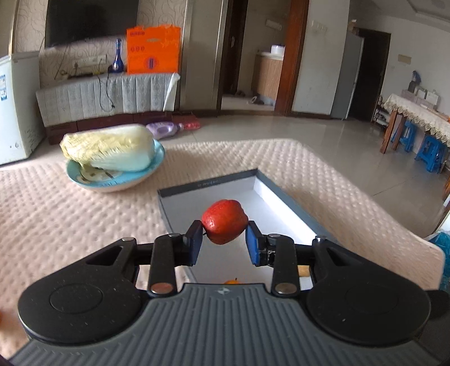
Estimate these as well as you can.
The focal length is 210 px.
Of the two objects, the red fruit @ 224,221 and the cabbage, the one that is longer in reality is the cabbage.
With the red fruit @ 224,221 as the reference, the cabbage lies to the left in the picture.
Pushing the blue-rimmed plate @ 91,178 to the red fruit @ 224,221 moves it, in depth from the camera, closer
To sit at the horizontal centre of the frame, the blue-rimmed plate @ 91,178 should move right.
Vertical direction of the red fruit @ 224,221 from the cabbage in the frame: down
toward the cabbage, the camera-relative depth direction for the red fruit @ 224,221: farther
